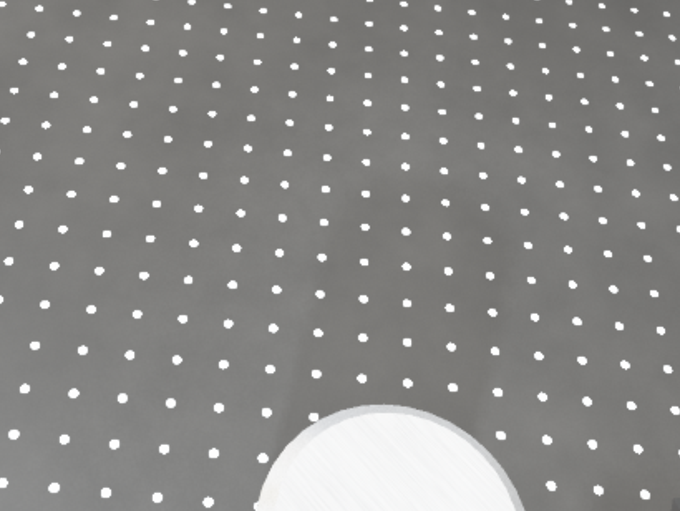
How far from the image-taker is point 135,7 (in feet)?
1.555

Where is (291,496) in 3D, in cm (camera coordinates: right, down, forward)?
(-1.1, 5.6, 22.6)

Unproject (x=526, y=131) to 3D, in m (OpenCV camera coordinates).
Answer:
(0.090, -0.060, 0.466)

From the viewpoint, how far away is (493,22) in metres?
0.506

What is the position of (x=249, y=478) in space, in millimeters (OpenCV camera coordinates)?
(-33, 81, 353)

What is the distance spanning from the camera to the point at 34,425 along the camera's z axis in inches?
13.82

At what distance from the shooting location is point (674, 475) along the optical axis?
0.379 m

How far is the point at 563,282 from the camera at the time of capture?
42.1 centimetres

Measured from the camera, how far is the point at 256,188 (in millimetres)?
424

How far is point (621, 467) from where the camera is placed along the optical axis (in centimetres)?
37.8

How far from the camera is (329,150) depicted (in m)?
0.442

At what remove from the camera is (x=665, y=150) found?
0.473 m
